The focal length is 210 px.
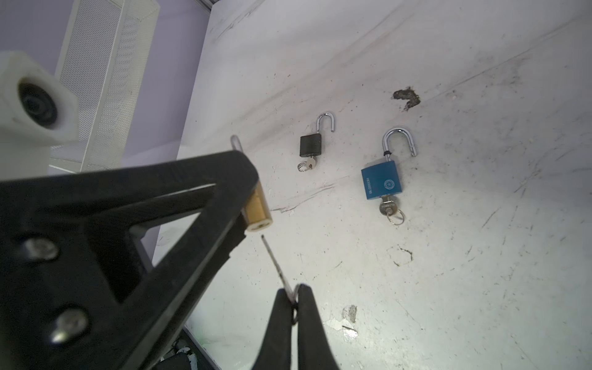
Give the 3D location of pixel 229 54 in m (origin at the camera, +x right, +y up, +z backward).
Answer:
(-0.145, 0.268, -0.479)

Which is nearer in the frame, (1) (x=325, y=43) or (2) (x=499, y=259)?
(2) (x=499, y=259)

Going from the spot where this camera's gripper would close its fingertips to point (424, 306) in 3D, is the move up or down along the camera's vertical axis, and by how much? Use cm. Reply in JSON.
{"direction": "down", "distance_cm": 6.8}

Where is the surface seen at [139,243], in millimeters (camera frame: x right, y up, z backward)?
(-72, -29, -98)

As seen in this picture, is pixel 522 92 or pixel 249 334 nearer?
pixel 522 92

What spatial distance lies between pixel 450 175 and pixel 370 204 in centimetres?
8.4

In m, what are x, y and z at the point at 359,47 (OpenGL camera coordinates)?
(0.093, 0.173, -0.291)

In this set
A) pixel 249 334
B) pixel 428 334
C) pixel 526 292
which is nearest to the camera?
pixel 526 292

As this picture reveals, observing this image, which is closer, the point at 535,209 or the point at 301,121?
the point at 535,209

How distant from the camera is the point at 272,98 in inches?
14.80

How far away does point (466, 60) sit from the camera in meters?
0.217

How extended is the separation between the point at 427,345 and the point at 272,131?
324mm

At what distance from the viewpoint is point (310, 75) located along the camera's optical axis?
33.3 cm

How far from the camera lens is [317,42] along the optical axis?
335 millimetres

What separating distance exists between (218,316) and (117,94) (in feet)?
1.330

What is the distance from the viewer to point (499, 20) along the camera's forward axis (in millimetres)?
206

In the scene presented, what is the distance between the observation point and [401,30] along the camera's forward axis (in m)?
0.261

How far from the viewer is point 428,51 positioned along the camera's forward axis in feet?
0.785

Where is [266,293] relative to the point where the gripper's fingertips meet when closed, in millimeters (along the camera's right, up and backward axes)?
(-38, -112, -222)

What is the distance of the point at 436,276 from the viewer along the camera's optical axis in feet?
0.669

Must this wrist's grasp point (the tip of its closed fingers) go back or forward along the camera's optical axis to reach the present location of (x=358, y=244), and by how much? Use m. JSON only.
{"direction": "forward", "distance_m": 0.156}

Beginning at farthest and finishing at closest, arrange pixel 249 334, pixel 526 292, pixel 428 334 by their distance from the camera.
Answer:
pixel 249 334, pixel 428 334, pixel 526 292

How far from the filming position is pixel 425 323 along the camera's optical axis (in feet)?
0.666

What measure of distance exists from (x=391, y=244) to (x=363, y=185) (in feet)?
0.226

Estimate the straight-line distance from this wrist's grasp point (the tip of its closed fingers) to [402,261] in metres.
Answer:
0.177

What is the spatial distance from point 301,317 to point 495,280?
0.207 metres

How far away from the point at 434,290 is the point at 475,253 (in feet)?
0.161
